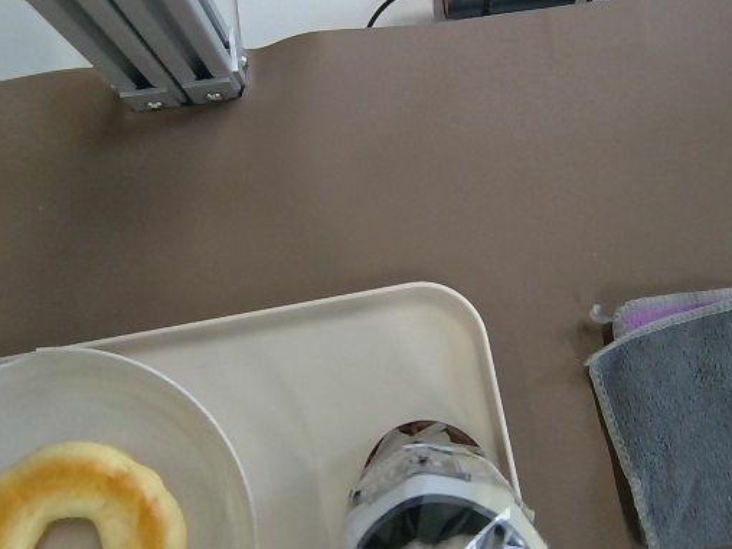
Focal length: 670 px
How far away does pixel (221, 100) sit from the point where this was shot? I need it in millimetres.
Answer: 379 millimetres
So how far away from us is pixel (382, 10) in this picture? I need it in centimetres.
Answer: 49.0 centimetres
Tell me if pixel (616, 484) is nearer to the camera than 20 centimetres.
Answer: no
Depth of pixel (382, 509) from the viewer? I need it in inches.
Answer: 7.5 inches
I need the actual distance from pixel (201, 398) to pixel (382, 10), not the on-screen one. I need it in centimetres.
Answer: 31.0 centimetres
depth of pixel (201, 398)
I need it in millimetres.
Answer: 357 millimetres
